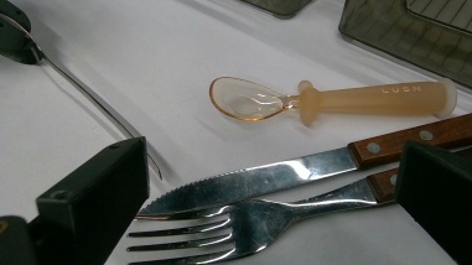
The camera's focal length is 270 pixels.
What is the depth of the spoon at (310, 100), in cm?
14.8
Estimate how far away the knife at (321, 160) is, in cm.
14.0
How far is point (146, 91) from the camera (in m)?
0.172
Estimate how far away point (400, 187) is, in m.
0.084
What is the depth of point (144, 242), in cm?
11.7
